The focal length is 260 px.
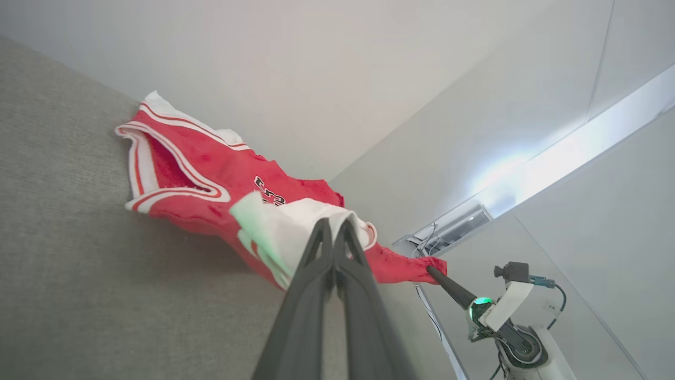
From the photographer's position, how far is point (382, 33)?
0.527 m

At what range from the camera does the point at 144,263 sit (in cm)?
18.4

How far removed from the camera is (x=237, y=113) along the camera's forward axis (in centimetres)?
53.9

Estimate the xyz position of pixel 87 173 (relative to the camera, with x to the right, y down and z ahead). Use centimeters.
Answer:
(-19.4, -0.4, 19.3)

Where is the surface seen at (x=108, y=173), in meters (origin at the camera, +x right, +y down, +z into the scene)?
(-0.188, -0.005, 0.206)

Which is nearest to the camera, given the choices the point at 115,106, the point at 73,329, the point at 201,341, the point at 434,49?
the point at 73,329

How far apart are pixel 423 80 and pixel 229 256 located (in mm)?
623

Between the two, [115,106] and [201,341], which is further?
[115,106]

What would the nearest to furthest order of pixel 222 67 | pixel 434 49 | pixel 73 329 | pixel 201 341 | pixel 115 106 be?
pixel 73 329 < pixel 201 341 < pixel 115 106 < pixel 222 67 < pixel 434 49

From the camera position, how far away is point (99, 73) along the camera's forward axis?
39.1 centimetres

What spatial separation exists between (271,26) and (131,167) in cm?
34.4

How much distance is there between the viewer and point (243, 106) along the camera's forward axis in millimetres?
534

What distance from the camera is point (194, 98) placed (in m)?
0.481

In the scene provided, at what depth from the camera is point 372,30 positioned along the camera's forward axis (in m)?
0.514

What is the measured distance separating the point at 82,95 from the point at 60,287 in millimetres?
200

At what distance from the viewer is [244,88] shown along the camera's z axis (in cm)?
50.7

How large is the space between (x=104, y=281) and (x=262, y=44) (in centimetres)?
43.3

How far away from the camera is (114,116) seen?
254mm

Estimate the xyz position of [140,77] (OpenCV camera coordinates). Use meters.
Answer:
(-0.329, -0.171, 0.420)

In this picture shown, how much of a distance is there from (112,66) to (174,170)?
0.306 meters

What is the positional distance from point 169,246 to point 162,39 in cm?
36.2

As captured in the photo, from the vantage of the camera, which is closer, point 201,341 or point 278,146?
point 201,341

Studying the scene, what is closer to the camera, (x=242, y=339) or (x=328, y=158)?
(x=242, y=339)
